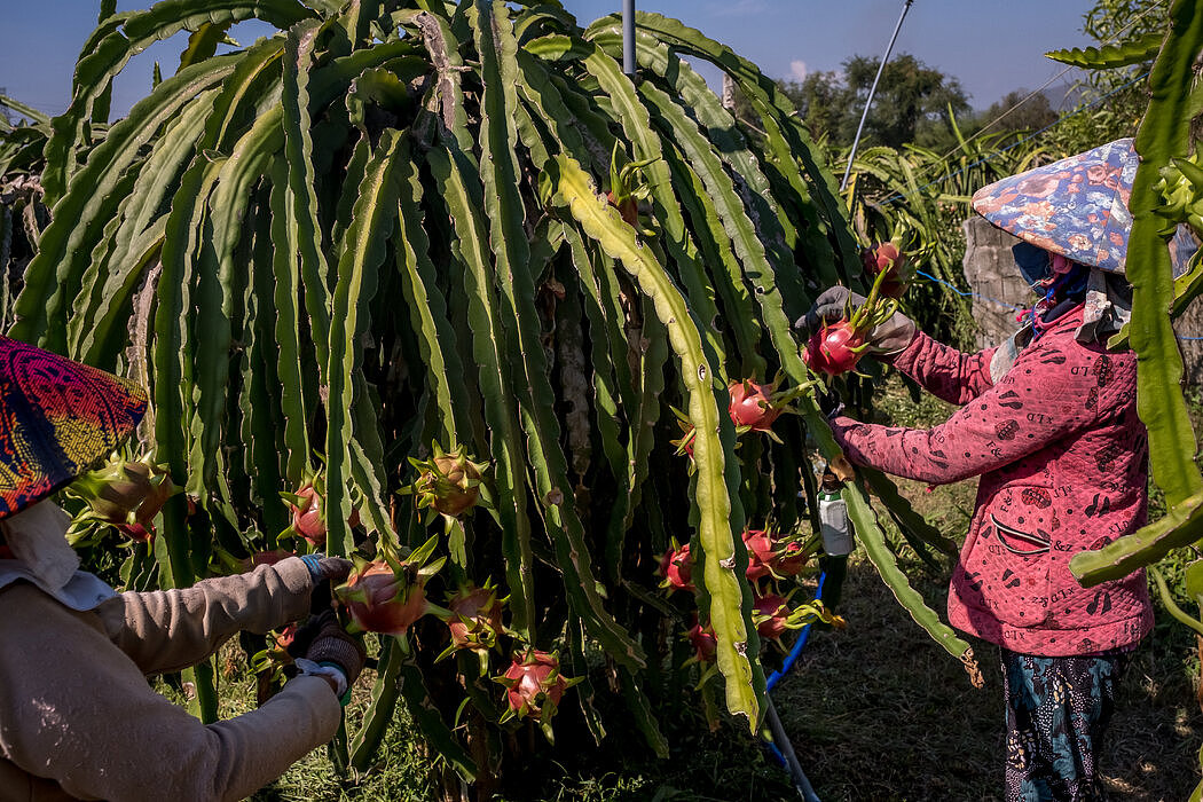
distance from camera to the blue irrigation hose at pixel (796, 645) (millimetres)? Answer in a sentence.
The blue irrigation hose at pixel (796, 645) appears at a camera distance of 3734 millimetres.
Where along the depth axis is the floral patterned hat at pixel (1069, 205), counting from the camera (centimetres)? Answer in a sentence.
The estimated depth of the floral patterned hat at pixel (1069, 205) from the camera is 300.5 centimetres.
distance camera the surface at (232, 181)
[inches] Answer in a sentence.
Along the camera's viewing axis, the surface at (232, 181) is 107.1 inches out.
